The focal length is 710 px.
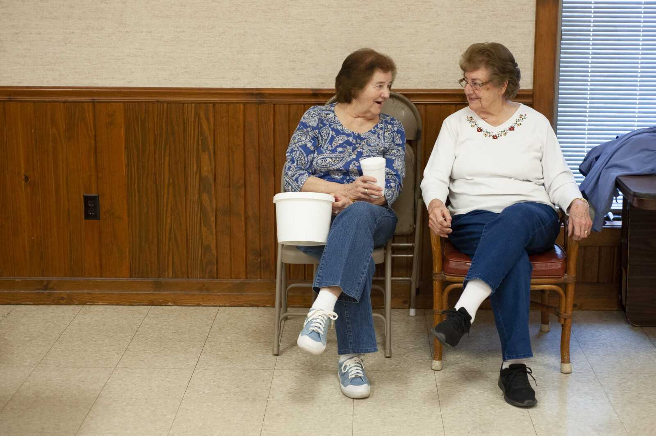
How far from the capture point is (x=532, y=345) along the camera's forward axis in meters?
2.79

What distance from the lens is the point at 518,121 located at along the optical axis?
2.68 m

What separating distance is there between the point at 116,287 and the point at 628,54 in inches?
97.9

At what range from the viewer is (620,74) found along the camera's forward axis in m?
3.10

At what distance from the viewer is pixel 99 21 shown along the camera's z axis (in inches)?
120

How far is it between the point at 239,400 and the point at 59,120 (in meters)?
1.57

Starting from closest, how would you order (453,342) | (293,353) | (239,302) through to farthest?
(453,342), (293,353), (239,302)

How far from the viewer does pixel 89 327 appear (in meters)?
2.97

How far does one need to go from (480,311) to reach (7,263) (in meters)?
2.16

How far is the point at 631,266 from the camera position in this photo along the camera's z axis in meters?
2.92

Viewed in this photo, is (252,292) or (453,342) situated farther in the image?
(252,292)

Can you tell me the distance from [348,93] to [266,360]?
105 cm

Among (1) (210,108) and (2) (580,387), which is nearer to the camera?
(2) (580,387)

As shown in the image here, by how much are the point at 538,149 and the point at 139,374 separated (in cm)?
167

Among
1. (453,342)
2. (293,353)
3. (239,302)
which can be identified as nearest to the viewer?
(453,342)

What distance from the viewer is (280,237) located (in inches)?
96.5

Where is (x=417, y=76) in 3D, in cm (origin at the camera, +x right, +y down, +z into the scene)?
(38, -60, 303)

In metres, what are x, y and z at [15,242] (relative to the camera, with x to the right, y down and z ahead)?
(-1.42, 0.11, 3.25)

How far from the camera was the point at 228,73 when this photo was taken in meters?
3.06

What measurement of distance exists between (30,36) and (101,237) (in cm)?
92

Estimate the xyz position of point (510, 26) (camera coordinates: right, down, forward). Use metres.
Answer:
(0.76, -0.80, 2.98)

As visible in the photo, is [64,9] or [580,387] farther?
[64,9]

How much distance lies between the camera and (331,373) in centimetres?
254
